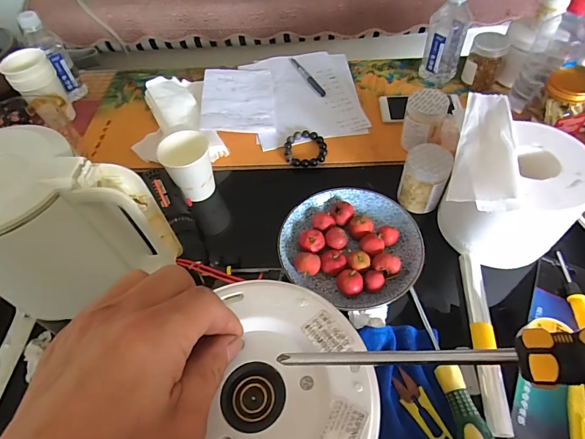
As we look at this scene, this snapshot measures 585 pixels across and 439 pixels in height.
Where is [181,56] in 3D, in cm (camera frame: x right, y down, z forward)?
(-35.9, -52.6, 121.5)

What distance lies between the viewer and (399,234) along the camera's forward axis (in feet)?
1.632

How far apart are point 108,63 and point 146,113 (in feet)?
2.157

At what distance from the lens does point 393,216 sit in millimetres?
503

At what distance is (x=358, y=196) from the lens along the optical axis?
522 mm

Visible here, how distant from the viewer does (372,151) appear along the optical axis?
59.9cm

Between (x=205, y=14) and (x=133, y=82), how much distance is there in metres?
0.524

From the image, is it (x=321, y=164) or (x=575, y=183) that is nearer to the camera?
(x=575, y=183)

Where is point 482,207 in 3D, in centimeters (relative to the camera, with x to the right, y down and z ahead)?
(19.5, -1.2, 38.7)

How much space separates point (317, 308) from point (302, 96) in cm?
53.0

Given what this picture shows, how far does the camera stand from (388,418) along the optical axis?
384 millimetres

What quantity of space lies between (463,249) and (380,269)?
4.54 inches

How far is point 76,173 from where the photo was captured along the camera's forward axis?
31.0 cm

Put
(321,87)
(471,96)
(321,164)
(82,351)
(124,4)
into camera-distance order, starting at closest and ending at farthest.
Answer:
(82,351) < (471,96) < (321,164) < (321,87) < (124,4)

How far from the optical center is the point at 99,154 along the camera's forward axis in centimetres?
64.6

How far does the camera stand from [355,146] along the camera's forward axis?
2.008ft

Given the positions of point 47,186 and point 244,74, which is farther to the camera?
point 244,74

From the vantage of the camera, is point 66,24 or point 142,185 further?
point 66,24

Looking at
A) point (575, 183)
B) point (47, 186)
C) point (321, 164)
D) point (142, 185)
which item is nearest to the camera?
point (47, 186)

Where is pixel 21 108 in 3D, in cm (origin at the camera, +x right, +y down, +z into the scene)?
(-44.0, -18.1, 61.2)

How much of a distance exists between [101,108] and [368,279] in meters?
0.582

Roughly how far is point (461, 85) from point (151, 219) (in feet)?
1.930

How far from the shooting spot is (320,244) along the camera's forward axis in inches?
19.07
